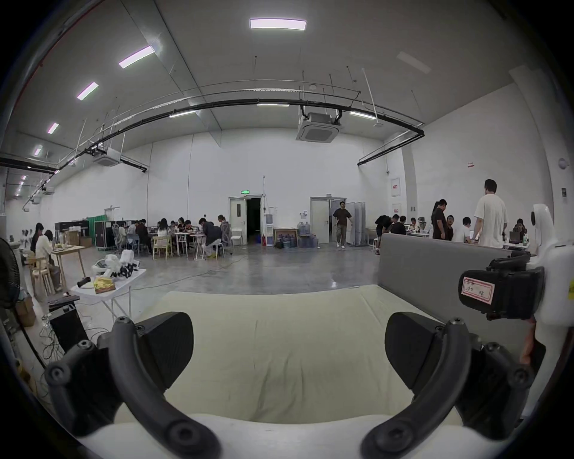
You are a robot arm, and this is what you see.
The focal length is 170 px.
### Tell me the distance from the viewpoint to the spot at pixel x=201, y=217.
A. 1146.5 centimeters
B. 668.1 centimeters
B. 668.1 centimeters

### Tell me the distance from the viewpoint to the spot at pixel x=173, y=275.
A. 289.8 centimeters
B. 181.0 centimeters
A. 289.8 centimeters

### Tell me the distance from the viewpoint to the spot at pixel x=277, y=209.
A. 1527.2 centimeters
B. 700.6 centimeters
B. 700.6 centimeters

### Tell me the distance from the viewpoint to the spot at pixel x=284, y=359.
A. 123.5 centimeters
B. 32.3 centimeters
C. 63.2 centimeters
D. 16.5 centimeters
C. 63.2 centimeters

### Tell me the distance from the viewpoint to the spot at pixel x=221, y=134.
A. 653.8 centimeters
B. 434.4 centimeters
A. 653.8 centimeters

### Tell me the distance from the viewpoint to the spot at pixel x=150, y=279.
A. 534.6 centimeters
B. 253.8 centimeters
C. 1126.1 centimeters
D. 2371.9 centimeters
B. 253.8 centimeters

